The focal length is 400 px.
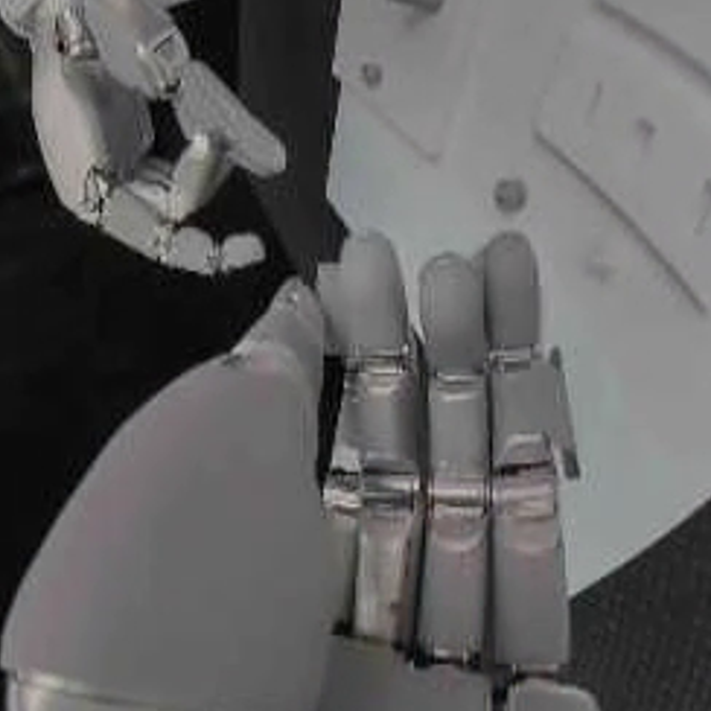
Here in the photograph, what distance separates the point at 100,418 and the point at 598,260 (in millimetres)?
820

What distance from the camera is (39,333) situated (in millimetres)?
753

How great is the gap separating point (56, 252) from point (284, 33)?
35.33 inches

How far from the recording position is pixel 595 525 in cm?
20.7

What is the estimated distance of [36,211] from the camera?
3.227ft

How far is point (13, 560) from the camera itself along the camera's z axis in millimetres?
486

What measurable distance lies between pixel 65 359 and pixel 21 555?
0.38 metres

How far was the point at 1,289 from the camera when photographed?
0.80m

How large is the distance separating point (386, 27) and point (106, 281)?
911 millimetres

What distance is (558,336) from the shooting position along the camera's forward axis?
218mm

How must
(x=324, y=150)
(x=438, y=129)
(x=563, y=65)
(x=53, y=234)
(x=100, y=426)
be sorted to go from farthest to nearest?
1. (x=53, y=234)
2. (x=100, y=426)
3. (x=324, y=150)
4. (x=438, y=129)
5. (x=563, y=65)

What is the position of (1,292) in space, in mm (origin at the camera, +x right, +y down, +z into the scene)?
(-954, -167, 792)

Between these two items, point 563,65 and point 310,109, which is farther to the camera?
point 310,109

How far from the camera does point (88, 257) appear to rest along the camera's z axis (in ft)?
3.00

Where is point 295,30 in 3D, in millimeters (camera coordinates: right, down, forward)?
(-57, -309, 410)

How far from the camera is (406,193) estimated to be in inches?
12.23

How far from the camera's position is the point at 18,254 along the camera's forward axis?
0.87 m

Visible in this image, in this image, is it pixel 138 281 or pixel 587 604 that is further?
pixel 138 281

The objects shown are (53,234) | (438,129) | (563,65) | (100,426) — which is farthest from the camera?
(53,234)

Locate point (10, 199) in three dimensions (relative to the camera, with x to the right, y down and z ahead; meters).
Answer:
(-1.171, -0.481, 0.996)

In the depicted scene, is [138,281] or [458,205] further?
[138,281]

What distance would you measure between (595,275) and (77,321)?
1.00m

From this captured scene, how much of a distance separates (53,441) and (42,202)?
805 mm
